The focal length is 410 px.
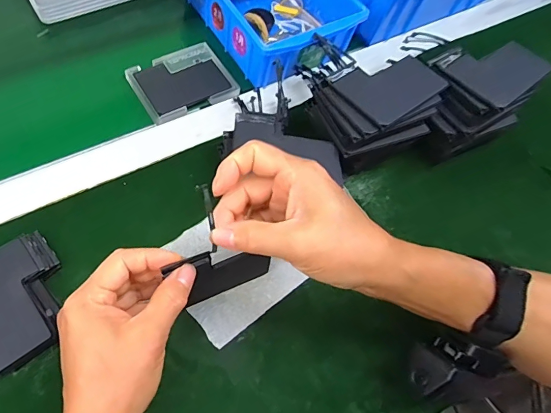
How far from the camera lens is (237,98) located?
0.435m

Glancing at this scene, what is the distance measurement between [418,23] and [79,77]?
1.476ft

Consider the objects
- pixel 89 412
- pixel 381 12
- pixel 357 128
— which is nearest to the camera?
pixel 89 412

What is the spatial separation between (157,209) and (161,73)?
0.167 metres

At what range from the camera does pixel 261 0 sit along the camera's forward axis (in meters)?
0.522

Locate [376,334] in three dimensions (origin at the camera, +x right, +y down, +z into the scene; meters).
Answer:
(0.078, 0.104, 0.343)

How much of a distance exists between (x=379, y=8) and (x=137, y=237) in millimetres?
370

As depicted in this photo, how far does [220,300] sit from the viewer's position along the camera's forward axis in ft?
1.093

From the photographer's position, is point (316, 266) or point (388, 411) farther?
point (388, 411)

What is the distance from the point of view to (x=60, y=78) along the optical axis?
0.520 m

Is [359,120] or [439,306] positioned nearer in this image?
[439,306]

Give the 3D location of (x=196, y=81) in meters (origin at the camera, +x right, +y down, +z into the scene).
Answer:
(-0.089, -0.137, 0.438)

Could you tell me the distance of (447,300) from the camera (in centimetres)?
28.6

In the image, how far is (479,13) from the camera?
23.19 inches

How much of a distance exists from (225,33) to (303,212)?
0.294 m

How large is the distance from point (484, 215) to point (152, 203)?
31.5cm

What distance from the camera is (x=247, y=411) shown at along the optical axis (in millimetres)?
297

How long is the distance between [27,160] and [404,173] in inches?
18.95

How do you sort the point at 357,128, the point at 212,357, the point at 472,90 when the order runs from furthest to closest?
the point at 472,90
the point at 357,128
the point at 212,357

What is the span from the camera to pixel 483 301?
11.35 inches

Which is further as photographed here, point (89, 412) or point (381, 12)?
point (381, 12)

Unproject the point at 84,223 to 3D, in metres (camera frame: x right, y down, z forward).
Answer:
(-0.171, 0.015, 0.339)

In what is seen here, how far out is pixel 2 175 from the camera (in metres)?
0.502
